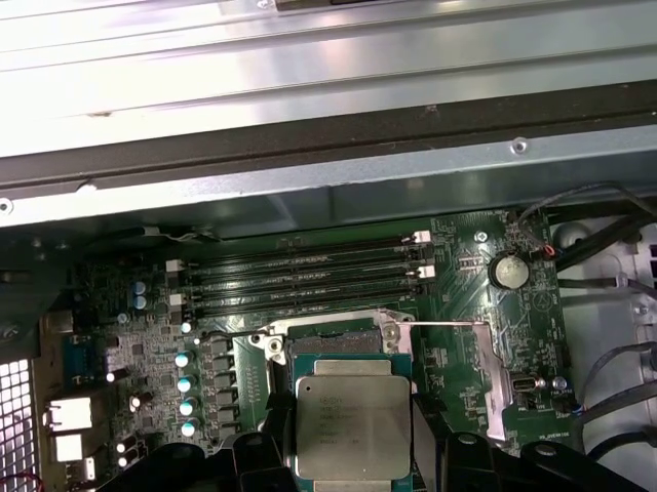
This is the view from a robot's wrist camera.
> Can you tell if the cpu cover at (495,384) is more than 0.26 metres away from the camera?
No.
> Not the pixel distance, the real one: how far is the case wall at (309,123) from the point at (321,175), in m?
0.014 metres.
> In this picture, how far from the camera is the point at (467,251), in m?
0.252 metres.
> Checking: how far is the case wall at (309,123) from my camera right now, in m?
0.106 metres.
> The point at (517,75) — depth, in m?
0.281 metres.
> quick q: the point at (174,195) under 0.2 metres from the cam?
Yes.
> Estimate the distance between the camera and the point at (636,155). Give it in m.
0.111 metres.
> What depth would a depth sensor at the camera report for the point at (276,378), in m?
0.247 metres.
